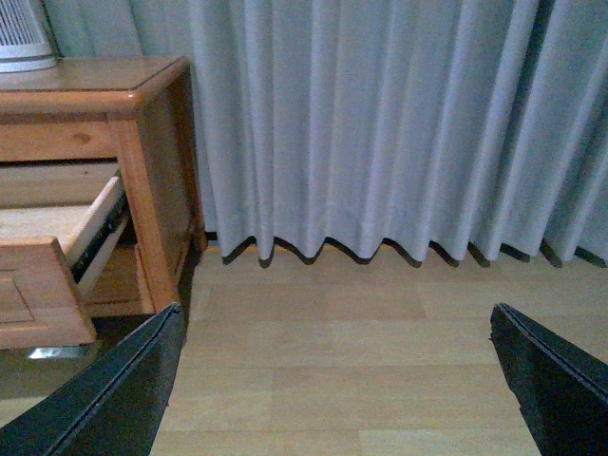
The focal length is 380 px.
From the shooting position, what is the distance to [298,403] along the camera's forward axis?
0.678m

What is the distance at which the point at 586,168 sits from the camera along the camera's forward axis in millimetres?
861

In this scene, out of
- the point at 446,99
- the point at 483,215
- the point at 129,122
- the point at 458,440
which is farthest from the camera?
the point at 483,215

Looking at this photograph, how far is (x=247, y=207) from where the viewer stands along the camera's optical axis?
96.7 centimetres

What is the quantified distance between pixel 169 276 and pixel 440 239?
69.3cm

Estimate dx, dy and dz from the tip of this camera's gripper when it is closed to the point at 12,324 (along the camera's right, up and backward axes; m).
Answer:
(-0.306, -0.072, -0.283)

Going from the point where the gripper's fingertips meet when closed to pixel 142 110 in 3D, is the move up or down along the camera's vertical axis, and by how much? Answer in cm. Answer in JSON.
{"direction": "up", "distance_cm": 19.6}

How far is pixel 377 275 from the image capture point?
1012mm

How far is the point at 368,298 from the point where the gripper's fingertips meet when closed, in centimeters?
85.4

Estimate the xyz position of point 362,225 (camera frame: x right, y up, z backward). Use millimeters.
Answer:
(147, 17, -955)

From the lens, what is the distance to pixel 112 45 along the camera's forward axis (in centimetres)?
77.3

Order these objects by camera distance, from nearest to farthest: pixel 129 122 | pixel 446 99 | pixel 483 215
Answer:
pixel 129 122 < pixel 446 99 < pixel 483 215

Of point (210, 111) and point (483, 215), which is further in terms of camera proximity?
point (483, 215)

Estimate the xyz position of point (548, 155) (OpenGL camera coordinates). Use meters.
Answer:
(0.552, 0.174, -0.846)

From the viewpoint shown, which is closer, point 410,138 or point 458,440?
point 458,440

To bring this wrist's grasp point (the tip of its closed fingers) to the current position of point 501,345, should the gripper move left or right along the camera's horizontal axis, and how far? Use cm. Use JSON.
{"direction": "right", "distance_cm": 4.2}

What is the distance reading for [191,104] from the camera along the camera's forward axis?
0.798 meters

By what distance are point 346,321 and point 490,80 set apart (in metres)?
0.592

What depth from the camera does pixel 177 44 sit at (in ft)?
2.474

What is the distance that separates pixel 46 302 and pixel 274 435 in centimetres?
42.3

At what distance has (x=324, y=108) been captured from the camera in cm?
78.5

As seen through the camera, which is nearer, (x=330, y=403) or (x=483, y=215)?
(x=330, y=403)

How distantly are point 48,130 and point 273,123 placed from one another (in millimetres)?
434

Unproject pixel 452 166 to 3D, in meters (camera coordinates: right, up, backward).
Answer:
(0.348, 0.154, -0.883)

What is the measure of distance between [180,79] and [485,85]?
616 millimetres

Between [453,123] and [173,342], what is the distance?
0.856 meters

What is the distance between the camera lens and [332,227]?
993 millimetres
